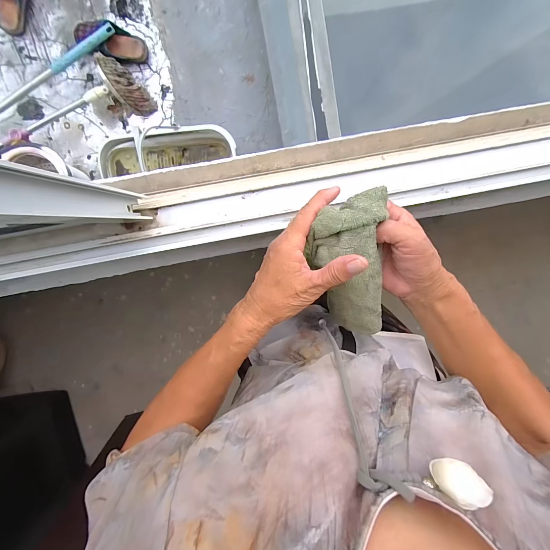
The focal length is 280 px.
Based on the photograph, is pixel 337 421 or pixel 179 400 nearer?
pixel 337 421

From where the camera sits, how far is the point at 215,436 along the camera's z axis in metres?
0.215

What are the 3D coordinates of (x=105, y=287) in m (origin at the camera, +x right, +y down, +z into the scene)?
(-0.698, 0.053, 1.176)

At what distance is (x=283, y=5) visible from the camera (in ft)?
3.343

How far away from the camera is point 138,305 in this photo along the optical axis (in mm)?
1227

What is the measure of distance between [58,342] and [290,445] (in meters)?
1.379

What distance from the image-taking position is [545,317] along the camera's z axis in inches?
55.98

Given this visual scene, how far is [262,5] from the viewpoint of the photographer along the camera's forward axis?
100.7cm

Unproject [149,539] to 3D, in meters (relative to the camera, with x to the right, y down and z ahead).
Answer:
(-0.073, 0.155, 0.166)

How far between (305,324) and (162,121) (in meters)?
1.133

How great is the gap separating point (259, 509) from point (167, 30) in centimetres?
150.8

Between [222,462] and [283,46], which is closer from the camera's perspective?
[222,462]

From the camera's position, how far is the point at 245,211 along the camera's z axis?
38.9 cm

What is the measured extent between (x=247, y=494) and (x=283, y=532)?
0.096ft

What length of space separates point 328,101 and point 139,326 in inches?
47.32

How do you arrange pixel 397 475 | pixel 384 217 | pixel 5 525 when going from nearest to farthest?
pixel 397 475
pixel 384 217
pixel 5 525

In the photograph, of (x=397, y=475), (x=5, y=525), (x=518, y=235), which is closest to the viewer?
(x=397, y=475)

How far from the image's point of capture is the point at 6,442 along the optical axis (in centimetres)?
102.9

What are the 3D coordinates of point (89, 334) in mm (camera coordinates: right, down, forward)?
(-801, 258, 1228)

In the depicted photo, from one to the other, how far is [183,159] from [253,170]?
2.951 ft

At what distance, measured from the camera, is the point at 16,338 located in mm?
1164

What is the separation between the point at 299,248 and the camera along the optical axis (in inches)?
10.93

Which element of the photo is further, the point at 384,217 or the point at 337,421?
the point at 384,217
